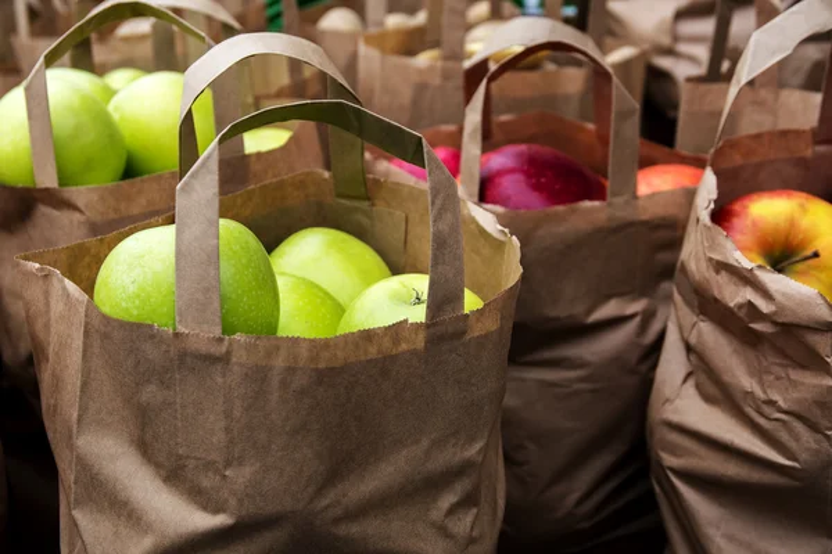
(1) Estimate the distance that separates the green apple seen at (x=156, y=280) and the red apple seen at (x=535, y=177).
Solution: approx. 29.9 cm
(2) Tell me if the green apple seen at (x=156, y=280) is nearer to the camera than 130 cm.
Solution: yes
(3) Next: the background paper bag seen at (x=578, y=317) or the spot at pixel (x=415, y=424), which is closer to the camera?
Solution: the spot at pixel (x=415, y=424)
(4) depth from camera for the red apple seen at (x=535, y=177)
Solution: approx. 80.4 cm
